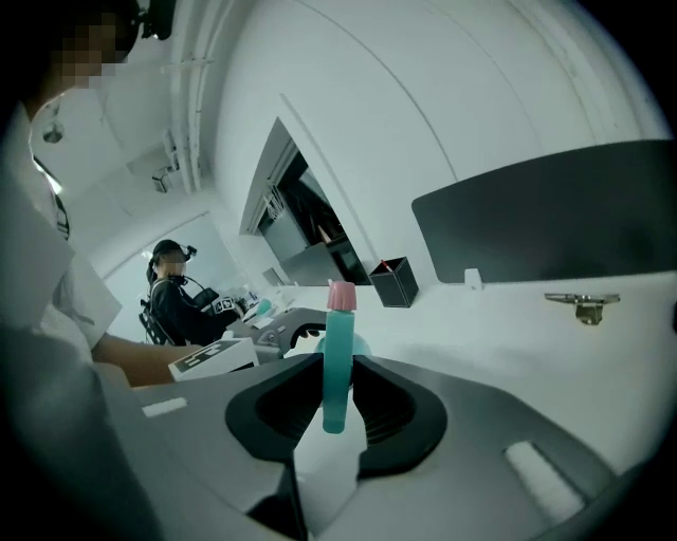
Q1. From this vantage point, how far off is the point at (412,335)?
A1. 326 millimetres

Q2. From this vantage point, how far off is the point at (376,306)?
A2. 495 millimetres

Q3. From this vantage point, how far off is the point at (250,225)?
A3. 2114 millimetres

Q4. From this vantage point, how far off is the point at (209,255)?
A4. 2016 millimetres

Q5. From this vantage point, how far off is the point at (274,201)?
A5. 1450 millimetres

